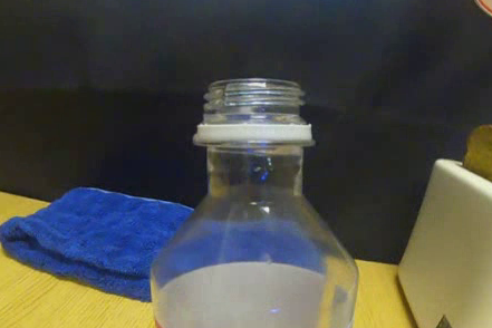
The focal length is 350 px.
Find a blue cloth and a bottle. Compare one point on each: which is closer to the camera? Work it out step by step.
Blue cloth: pixel (92, 239), depth ≈ 31.2 cm
Bottle: pixel (254, 269), depth ≈ 8.2 cm
Compare the depths: 8.2 < 31.2
Answer: bottle
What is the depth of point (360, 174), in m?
0.384
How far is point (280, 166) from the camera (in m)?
0.090
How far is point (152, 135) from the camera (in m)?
0.386
